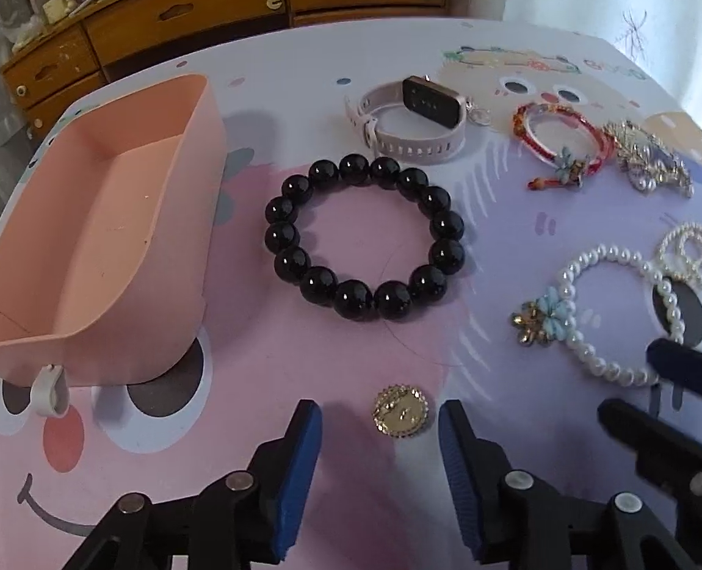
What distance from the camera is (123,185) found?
21.2cm

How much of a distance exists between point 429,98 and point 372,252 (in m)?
0.11

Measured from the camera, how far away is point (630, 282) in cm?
14.6

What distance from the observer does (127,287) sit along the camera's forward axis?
107 millimetres

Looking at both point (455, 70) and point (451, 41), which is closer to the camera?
point (455, 70)

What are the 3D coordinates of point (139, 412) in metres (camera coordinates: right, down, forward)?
(-0.092, 0.053, 0.136)

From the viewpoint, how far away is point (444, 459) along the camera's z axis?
111 millimetres

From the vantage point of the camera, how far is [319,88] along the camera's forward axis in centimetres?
24.6

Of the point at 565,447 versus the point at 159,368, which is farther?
the point at 159,368

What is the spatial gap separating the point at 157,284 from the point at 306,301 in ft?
0.20

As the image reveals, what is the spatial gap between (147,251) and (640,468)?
0.582 feet

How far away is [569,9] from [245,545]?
1.993 feet

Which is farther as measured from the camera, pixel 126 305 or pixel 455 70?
pixel 455 70

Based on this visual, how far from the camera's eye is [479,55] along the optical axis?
266 millimetres

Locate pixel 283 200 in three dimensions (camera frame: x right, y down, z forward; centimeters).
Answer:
(-3.2, -3.9, 17.0)

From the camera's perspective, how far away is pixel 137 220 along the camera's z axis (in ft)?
0.63

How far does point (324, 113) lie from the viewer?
0.23 metres

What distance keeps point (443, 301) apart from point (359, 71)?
20.5 cm

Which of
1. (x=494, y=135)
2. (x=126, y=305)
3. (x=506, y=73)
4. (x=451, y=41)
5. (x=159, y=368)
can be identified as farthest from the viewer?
(x=451, y=41)

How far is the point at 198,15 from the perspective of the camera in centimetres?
62.2

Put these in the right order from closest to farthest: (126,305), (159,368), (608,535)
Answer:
(608,535) < (126,305) < (159,368)

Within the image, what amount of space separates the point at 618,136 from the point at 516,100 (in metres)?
0.08

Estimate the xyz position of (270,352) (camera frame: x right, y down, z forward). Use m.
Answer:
(-0.032, 0.026, 0.145)
